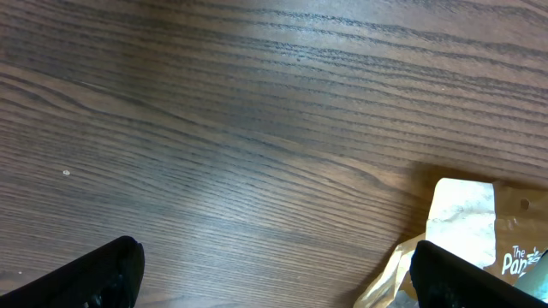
To be in line with the brown packet at pixel (520, 225), the fingertips should slide 165 mm right.
The approach depth from the fingertips to the brown packet at pixel (520, 225) is about 75 mm.
